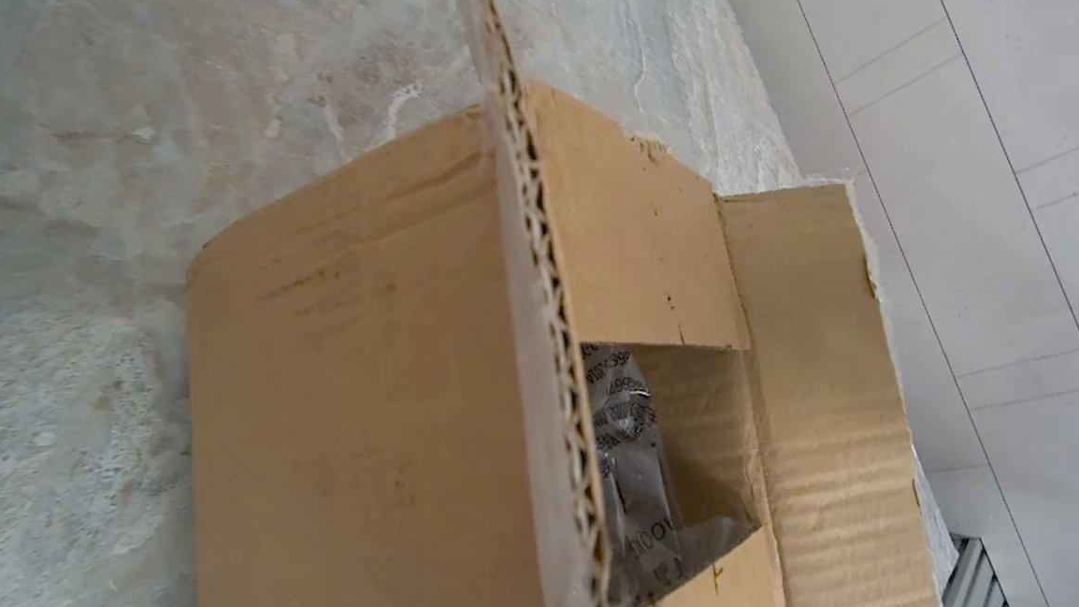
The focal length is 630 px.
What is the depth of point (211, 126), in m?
0.289
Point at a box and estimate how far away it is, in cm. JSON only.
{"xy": [395, 306], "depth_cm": 14.9}
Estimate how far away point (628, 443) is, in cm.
22.2
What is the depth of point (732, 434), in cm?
23.6
